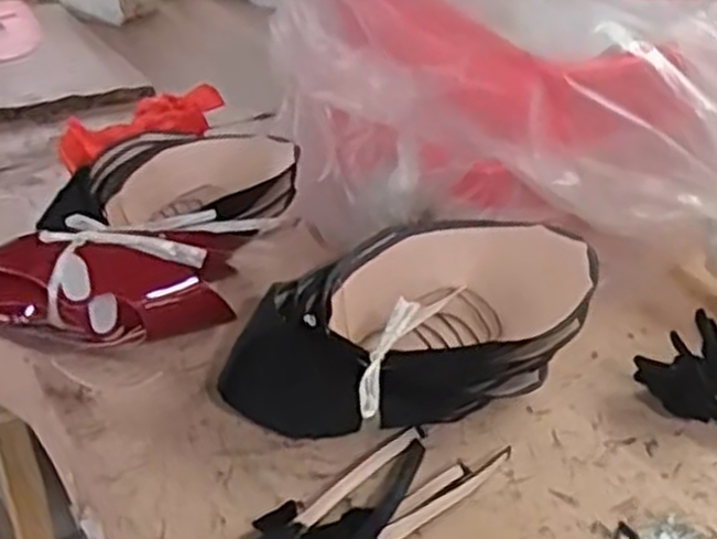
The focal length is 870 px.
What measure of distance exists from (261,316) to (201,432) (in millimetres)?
96

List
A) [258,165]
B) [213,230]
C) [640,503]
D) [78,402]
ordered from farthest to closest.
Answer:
1. [258,165]
2. [213,230]
3. [78,402]
4. [640,503]

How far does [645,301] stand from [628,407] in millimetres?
150

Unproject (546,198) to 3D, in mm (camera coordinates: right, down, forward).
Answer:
(172, -64, 791)

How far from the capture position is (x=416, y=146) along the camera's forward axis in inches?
30.81

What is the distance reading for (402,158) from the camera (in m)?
0.789

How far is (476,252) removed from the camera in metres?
0.725

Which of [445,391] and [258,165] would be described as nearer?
[445,391]

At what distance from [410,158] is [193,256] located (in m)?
0.213

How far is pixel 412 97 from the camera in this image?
2.551 ft

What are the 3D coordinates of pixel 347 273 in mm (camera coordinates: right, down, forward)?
(-8, 4, 696)

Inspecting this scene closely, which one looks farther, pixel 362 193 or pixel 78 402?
pixel 362 193

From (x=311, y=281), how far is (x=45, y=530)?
1.900 ft

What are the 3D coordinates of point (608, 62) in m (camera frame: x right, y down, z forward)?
(0.208, -0.171, 0.726)

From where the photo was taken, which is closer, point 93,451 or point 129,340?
point 93,451

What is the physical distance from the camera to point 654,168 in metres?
0.733

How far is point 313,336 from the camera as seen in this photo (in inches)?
25.16

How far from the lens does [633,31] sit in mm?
736

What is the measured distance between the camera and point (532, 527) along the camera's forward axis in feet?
1.879

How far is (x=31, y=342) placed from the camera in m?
0.695

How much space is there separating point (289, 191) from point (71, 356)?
235 millimetres

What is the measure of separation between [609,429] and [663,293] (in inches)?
7.66

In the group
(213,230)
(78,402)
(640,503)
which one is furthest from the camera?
(213,230)
